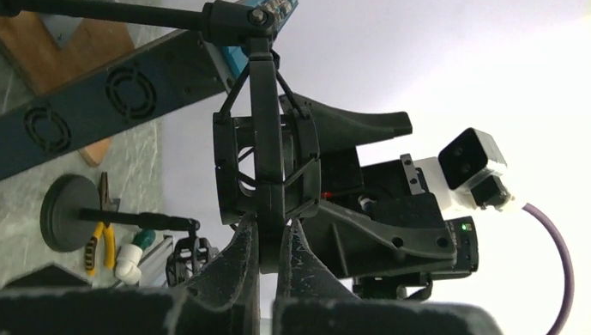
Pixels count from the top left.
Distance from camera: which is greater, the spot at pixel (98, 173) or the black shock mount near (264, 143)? The spot at pixel (98, 173)
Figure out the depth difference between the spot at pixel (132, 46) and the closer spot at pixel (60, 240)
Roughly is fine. 15 centimetres
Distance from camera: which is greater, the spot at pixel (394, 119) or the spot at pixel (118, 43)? The spot at pixel (118, 43)
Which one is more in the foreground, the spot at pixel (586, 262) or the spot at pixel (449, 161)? The spot at pixel (449, 161)
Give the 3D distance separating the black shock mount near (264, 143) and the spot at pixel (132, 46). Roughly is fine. 60 centimetres
